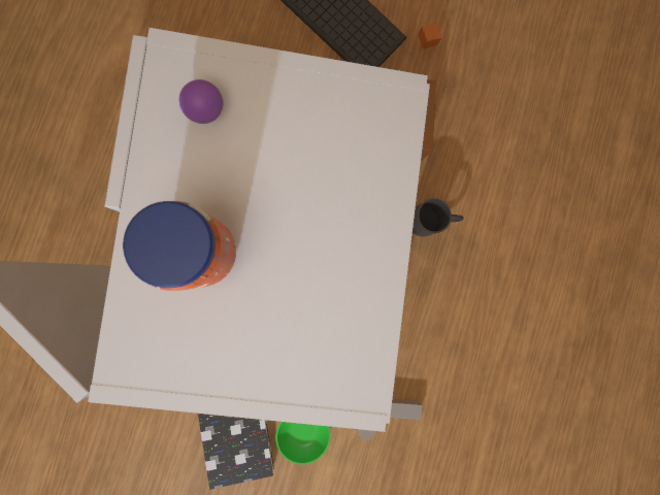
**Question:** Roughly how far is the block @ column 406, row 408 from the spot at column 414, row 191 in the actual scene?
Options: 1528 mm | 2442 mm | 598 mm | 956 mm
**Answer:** 598 mm

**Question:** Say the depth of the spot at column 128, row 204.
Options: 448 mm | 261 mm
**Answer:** 448 mm

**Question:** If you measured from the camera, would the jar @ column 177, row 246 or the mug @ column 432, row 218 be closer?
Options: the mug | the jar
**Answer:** the jar

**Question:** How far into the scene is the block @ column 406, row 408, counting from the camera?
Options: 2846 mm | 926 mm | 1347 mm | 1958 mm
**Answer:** 926 mm

